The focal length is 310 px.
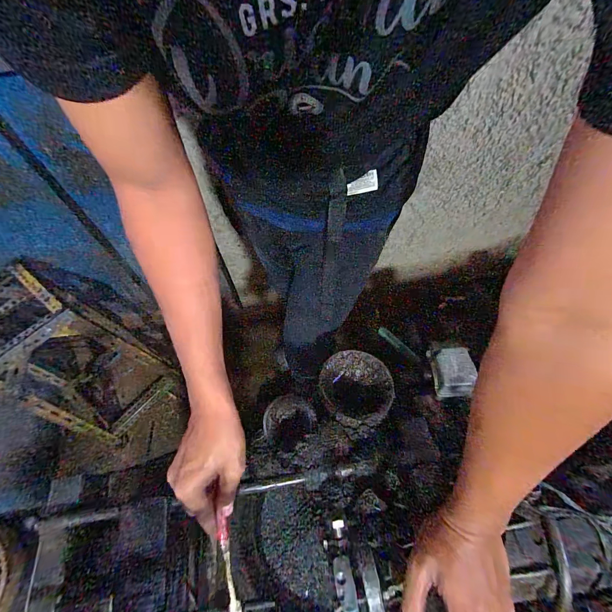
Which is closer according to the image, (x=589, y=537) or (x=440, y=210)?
(x=589, y=537)

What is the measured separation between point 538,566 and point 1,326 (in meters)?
1.098

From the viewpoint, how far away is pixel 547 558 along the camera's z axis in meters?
0.301

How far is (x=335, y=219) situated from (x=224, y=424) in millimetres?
298

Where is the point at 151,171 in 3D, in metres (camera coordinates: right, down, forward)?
(-0.147, -0.129, 0.297)

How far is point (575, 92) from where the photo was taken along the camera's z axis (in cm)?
71.1

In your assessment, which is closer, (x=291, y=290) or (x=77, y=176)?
(x=291, y=290)

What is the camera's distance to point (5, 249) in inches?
32.58

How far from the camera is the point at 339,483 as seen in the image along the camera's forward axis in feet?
1.307

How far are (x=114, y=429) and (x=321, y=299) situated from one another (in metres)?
0.942

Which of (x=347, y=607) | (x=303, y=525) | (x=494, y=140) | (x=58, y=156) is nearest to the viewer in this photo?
(x=347, y=607)

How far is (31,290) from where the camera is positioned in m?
0.806

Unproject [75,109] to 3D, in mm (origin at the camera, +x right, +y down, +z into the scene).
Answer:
(-186, -159, 251)

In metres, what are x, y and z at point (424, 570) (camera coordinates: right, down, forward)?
(0.106, 0.237, 0.278)

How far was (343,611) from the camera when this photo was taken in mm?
294

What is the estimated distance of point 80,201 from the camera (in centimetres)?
81.4

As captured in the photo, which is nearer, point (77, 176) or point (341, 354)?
point (341, 354)

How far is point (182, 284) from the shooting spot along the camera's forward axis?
0.317 metres

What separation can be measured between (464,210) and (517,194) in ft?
0.504

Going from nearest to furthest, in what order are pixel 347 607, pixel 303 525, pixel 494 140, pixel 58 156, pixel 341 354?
pixel 347 607 → pixel 303 525 → pixel 341 354 → pixel 58 156 → pixel 494 140

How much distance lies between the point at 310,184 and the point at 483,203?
0.828 m

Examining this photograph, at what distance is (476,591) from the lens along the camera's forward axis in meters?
0.274

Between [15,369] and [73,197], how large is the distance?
1.473 ft
